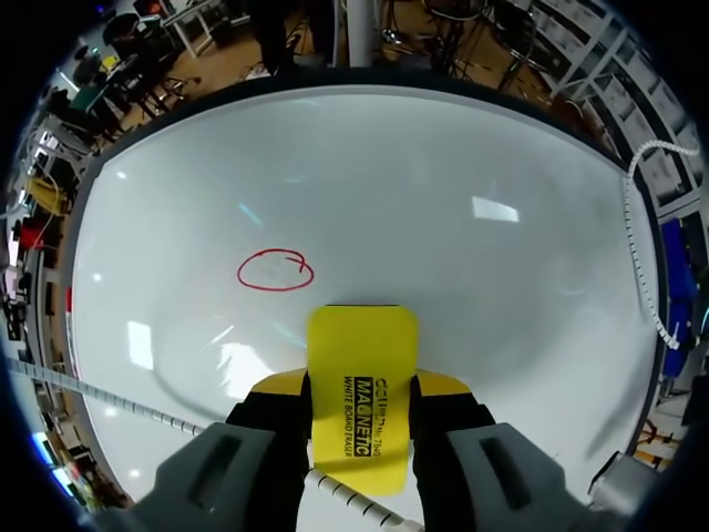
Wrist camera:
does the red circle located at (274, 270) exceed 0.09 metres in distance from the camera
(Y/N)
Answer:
Y
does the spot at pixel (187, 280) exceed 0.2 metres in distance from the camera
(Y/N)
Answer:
N
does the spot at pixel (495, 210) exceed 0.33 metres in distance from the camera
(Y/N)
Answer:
N
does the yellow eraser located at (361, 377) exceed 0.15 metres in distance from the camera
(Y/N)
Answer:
N
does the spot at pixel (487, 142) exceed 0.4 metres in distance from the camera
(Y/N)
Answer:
N
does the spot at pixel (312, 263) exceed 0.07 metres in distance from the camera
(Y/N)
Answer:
Y
